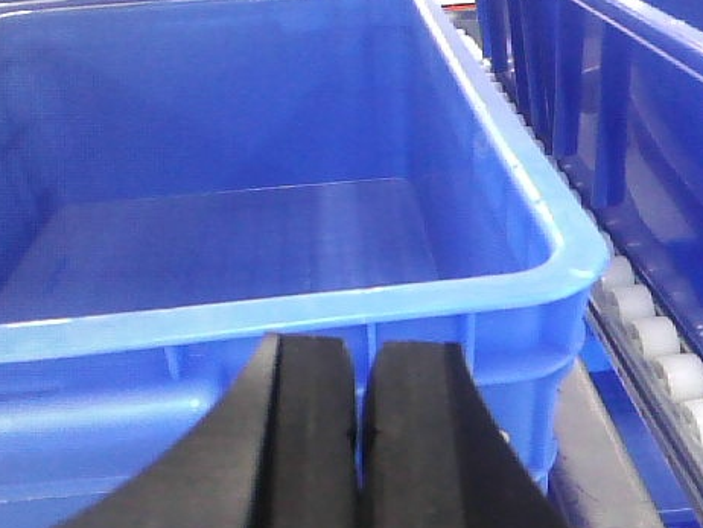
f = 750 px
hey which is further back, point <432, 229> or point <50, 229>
point <50, 229>

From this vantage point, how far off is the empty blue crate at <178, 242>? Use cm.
56.2 cm

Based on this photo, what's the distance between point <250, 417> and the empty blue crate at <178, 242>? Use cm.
48.4 cm

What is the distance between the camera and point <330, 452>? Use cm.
9.5 cm

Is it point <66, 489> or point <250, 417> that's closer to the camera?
point <250, 417>

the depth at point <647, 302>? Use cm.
48.5 cm

